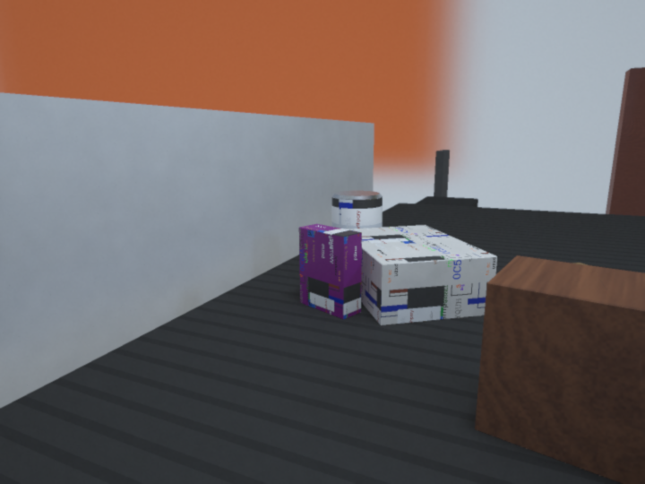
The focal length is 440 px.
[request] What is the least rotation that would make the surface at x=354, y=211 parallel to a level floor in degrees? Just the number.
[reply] 90
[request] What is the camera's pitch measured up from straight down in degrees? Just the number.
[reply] 77
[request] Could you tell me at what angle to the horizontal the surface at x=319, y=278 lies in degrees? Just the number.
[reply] 90
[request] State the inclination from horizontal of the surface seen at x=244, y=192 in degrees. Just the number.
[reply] 90
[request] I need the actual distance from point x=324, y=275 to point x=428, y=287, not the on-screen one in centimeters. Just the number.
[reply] 11
